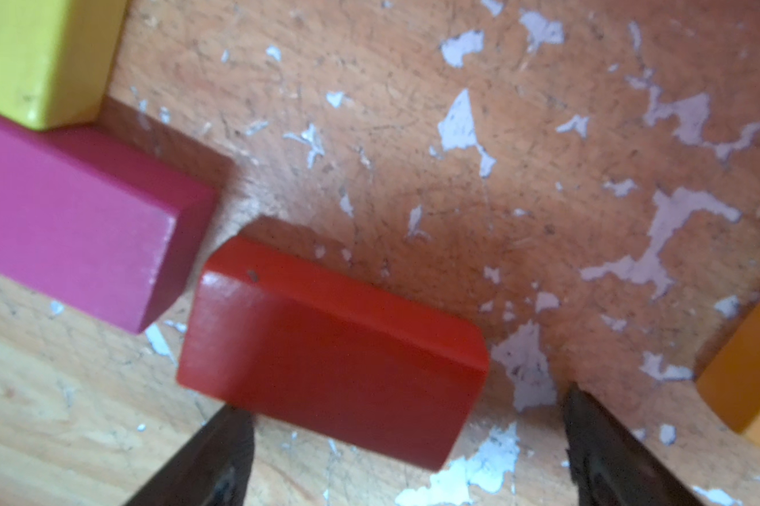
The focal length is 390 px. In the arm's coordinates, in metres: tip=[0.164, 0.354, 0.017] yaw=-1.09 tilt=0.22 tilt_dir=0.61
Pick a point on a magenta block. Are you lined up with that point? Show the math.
Magenta block: pixel (31, 205)
Where the gripper would land: (412, 416)
Offset right in the image ~ -0.069 m
Offset up in the image ~ 0.053 m
Image right, in the arm's axes = (cos(yaw), sin(yaw)) = (cos(-1.09), sin(-1.09)) = (0.462, -0.887)
Image up, in the arm's axes = (-sin(yaw), cos(yaw)) = (0.887, 0.462)
Move = offset right * image right + offset up * image up = -0.069 * (0.462, -0.887) + 0.053 * (0.887, 0.462) = (0.015, 0.086) m
New position = tip + move = (0.164, 0.354) + (0.015, 0.086) = (0.179, 0.440) m
Length of the move = sqrt(0.015**2 + 0.086**2) = 0.087 m
Lined up (within 0.02 m)? 0.087 >= 0.02, so no
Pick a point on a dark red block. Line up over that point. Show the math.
Dark red block: pixel (336, 348)
Where the gripper would land: (412, 416)
Offset right in the image ~ -0.015 m
Offset up in the image ~ 0.025 m
Image right, in the arm's axes = (cos(yaw), sin(yaw)) = (cos(-1.09), sin(-1.09)) = (0.462, -0.887)
Image up, in the arm's axes = (-sin(yaw), cos(yaw)) = (0.887, 0.462)
Move = offset right * image right + offset up * image up = -0.015 * (0.462, -0.887) + 0.025 * (0.887, 0.462) = (0.015, 0.025) m
New position = tip + move = (0.164, 0.354) + (0.015, 0.025) = (0.179, 0.379) m
Length of the move = sqrt(0.015**2 + 0.025**2) = 0.029 m
Lined up before the move (within 0.02 m)? 0.029 >= 0.02, so no
